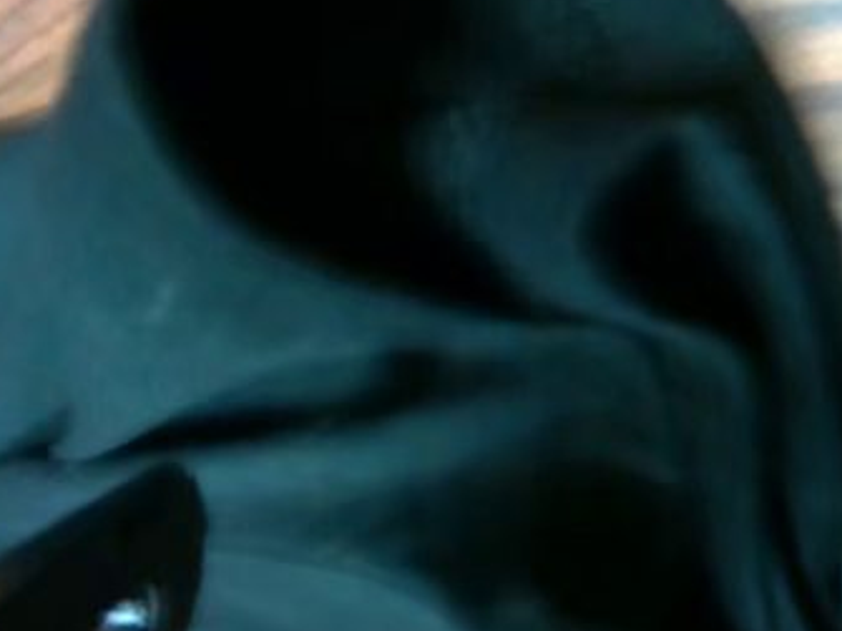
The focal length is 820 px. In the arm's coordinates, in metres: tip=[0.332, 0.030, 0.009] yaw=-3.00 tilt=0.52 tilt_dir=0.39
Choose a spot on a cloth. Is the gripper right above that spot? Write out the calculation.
Cloth: pixel (393, 260)
Spot straight below the gripper: (570, 435)
Error right in the image: about -0.026 m
Error up in the image: about 0.018 m
Image right, in the arm's axes = (cos(yaw), sin(yaw)) = (cos(-3.00), sin(-3.00)) = (-0.990, -0.141)
Image up, in the arm's axes = (-sin(yaw), cos(yaw)) = (0.141, -0.990)
Move = error right * image right + error up * image up = -0.026 * (-0.990, -0.141) + 0.018 * (0.141, -0.990) = (0.028, -0.014) m
Target = tip + move = (0.332, 0.030) + (0.028, -0.014) = (0.360, 0.016) m
Distance to move = sqrt(0.028^2 + (-0.014)^2) = 0.031 m
Lined up (within 0.02 m)? 0.031 >= 0.02, so no
